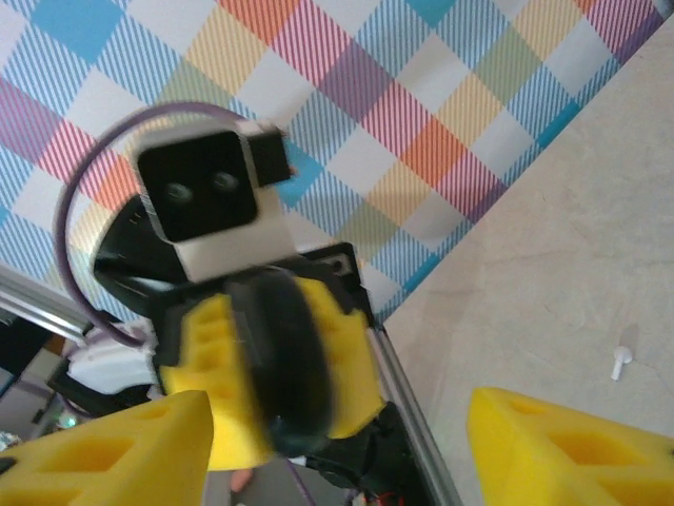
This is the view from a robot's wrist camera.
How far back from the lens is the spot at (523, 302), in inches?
20.7 in
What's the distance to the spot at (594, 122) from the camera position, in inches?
23.6 in
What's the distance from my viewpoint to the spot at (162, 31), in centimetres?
56.7 cm
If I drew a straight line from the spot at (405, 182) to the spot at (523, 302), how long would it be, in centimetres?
28.4 cm
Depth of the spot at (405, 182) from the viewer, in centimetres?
70.8 cm
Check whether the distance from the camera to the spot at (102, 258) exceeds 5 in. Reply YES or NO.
YES
